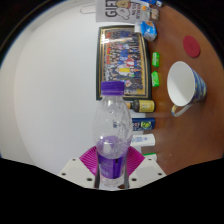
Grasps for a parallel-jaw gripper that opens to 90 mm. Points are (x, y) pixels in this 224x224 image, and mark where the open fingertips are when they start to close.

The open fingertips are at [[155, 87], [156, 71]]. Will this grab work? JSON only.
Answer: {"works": true}

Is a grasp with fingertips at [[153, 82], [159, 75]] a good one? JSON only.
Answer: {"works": true}

